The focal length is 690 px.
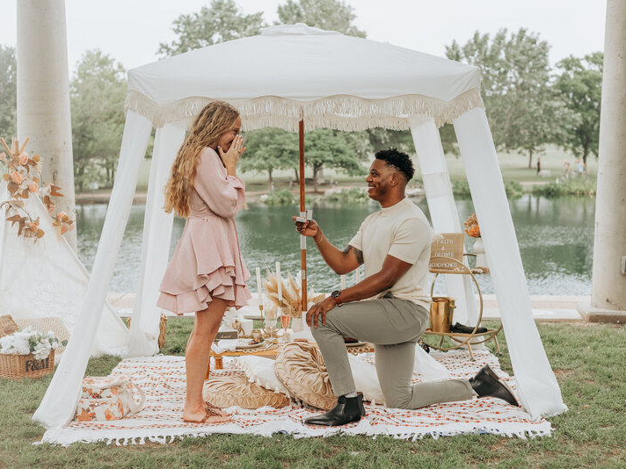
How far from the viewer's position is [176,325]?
246 inches

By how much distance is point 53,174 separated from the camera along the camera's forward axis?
5.76 m

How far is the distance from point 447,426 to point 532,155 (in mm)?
36889

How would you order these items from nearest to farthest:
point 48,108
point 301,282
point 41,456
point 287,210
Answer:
point 41,456, point 301,282, point 48,108, point 287,210

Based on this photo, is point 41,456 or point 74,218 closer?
point 41,456

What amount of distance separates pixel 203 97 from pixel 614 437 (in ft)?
9.03

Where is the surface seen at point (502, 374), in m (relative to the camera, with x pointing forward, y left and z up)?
(4.46, -1.22, -0.90)

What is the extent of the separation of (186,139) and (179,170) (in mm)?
196

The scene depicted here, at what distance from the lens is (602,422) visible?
3543 mm

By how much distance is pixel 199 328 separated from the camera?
345 centimetres

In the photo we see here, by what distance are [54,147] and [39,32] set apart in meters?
0.94

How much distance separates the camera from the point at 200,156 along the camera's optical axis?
336 centimetres

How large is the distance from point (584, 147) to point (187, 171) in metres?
36.5

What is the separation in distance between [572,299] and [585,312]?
1.03m

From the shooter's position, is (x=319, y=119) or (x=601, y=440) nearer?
(x=601, y=440)

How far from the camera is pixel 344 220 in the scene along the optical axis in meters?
22.7

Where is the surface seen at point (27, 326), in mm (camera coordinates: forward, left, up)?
(4909, 2022, -651)

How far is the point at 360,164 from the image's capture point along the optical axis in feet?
92.3

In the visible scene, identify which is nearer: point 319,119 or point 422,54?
point 422,54

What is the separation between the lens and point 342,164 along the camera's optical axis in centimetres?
2742

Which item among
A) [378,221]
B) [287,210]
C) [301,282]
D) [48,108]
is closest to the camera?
[378,221]

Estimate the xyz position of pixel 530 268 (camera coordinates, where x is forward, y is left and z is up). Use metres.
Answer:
(13.90, -4.37, -0.68)

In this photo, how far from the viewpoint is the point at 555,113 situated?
110 feet
